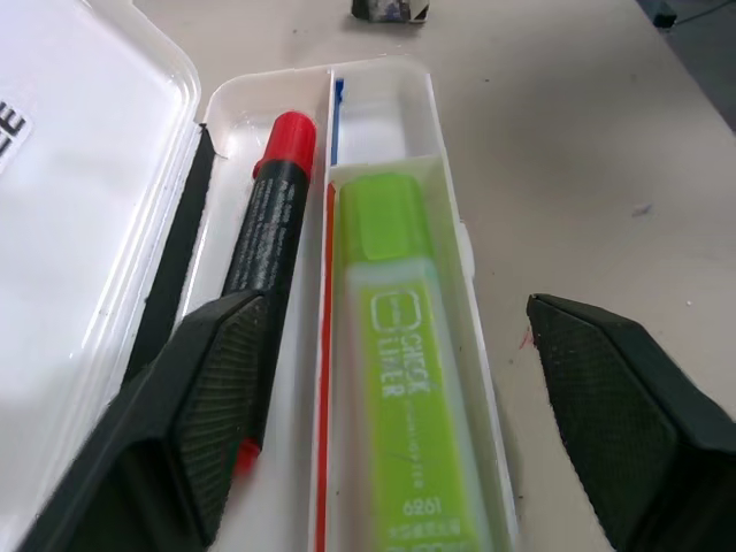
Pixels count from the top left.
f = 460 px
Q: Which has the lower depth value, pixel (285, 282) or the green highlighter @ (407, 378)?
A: The green highlighter @ (407, 378)
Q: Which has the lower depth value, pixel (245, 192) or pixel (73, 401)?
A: Pixel (73, 401)
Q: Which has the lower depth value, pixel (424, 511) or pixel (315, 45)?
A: Pixel (424, 511)
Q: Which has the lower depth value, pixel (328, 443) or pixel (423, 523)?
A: Pixel (423, 523)
